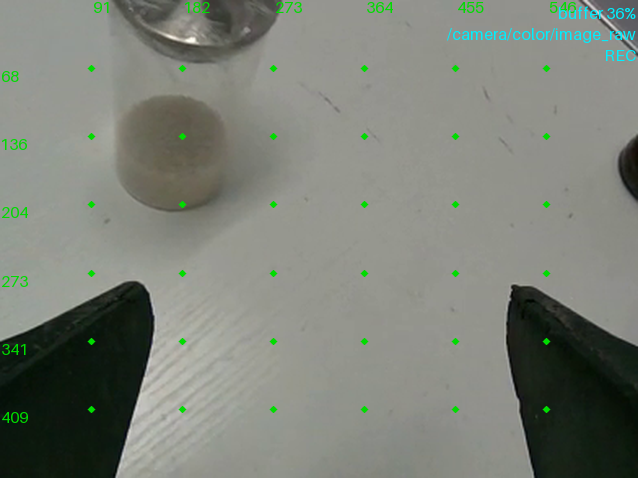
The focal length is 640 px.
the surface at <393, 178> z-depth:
0.423 m
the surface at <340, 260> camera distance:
0.390 m
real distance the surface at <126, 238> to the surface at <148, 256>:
0.016 m
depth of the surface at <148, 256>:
0.360 m
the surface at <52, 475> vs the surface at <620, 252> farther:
the surface at <620, 252>
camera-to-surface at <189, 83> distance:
0.263 m
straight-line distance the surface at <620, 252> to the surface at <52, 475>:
0.434 m
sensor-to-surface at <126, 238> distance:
0.360 m
